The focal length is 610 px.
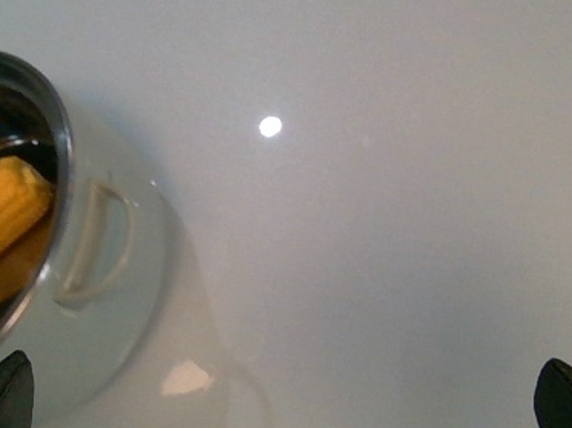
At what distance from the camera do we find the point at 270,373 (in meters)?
0.406

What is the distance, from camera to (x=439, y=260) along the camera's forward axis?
41.3 centimetres

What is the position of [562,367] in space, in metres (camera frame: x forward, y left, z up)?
(0.100, -0.044, -0.025)

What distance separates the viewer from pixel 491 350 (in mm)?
381

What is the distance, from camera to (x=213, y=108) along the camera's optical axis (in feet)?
1.679

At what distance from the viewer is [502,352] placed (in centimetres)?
37.9

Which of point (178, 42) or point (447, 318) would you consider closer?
point (447, 318)

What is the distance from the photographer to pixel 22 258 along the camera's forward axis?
43.7 cm

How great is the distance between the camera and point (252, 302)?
430mm

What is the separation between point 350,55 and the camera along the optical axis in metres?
0.503

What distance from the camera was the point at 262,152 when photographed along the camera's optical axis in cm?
48.2

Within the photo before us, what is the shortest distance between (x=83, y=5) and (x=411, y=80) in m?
0.343

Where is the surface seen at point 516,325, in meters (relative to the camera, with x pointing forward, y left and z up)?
(0.384, -0.141, -0.069)

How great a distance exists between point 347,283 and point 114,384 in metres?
0.181

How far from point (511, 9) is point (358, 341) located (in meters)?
0.282

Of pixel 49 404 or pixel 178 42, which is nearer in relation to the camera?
pixel 49 404

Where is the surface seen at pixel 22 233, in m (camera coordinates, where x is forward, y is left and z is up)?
(0.428, 0.191, -0.014)

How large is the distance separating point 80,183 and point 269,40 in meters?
0.258

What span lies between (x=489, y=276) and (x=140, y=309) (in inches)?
8.97

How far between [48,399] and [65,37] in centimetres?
38.1
